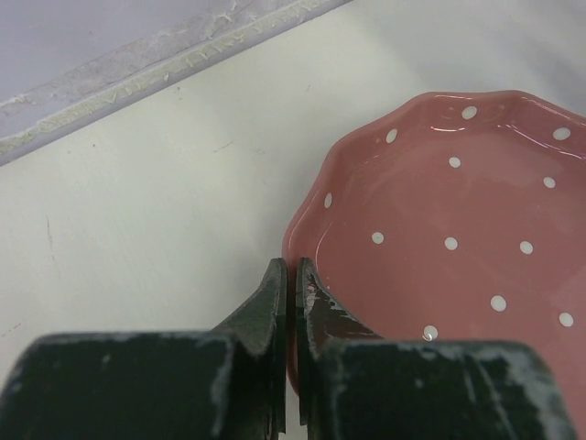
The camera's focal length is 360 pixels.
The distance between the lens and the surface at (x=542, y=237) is 16.2 cm.
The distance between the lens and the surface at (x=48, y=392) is 3.1 cm.
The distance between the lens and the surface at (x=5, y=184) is 18.8 cm.
